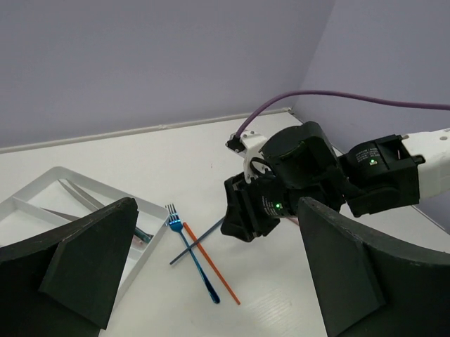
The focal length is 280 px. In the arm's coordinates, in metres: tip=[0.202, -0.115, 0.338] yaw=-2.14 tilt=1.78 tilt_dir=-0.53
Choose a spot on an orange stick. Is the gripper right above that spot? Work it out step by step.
Orange stick: pixel (186, 226)
Where the gripper would land: below the picture
Gap right in the picture ~ -0.011 m
Gap up in the picture ~ 0.254 m
Picture right, in the arm's axes = (cos(yaw), sin(yaw)) = (cos(-2.14), sin(-2.14)) = (-0.539, -0.842)
Picture up, in the arm's axes = (-sin(yaw), cos(yaw)) = (0.842, -0.539)
Move = gap right * picture right + gap up * picture up = -0.011 * (-0.539, -0.842) + 0.254 * (0.842, -0.539) = (0.220, -0.128) m
New position = tip + move = (0.202, -0.115) + (0.220, -0.128) = (0.422, -0.243) m
Distance to move = sqrt(0.220**2 + (-0.128)**2) = 0.255 m
Lined up (within 0.02 m)? 0.255 >= 0.02, so no
